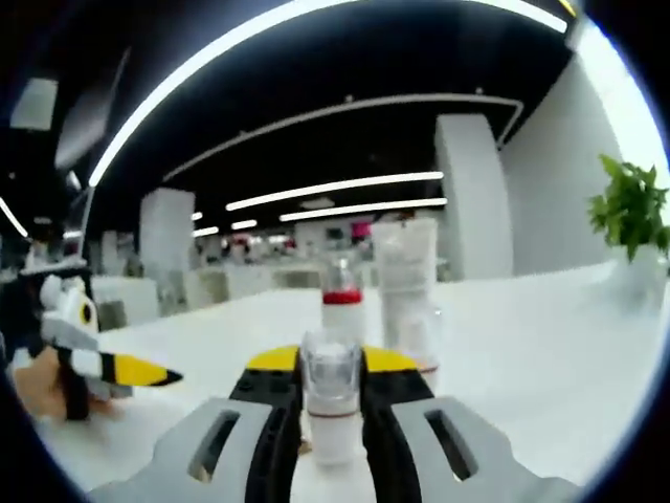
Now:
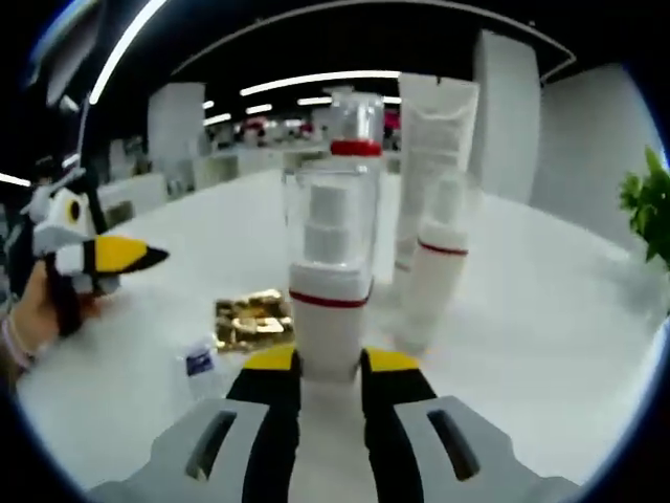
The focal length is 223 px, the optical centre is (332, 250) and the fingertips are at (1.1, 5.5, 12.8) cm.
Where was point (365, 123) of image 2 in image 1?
[348, 276]
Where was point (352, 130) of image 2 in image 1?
[338, 283]
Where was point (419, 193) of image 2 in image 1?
[396, 325]
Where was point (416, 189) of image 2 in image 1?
[393, 321]
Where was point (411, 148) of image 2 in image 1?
[386, 291]
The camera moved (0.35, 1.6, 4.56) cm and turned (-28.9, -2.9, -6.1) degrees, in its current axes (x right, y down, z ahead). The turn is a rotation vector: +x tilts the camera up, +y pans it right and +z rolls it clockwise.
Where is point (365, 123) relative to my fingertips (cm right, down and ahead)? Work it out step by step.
Same point in image 1: (348, 276)
Lens distortion: too large to triangulate
Estimated depth ≈ 13.6 cm
Right of the camera ≈ 2.3 cm
Down from the camera ≈ -8.9 cm
From the fingertips = (right, down, depth) - fingertips = (2.3, -8.9, 13.6) - (1.1, 5.5, 12.8) = (1.2, -14.4, 0.8) cm
Would the fingertips close on that exact spot? no
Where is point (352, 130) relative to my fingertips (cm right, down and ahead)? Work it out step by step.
Same point in image 1: (338, 283)
Lens distortion: too large to triangulate
Estimated depth ≈ 14.3 cm
Right of the camera ≈ 1.4 cm
Down from the camera ≈ -8.6 cm
From the fingertips = (right, down, depth) - fingertips = (1.4, -8.6, 14.3) - (1.1, 5.5, 12.8) = (0.3, -14.1, 1.5) cm
Would the fingertips close on that exact spot? no
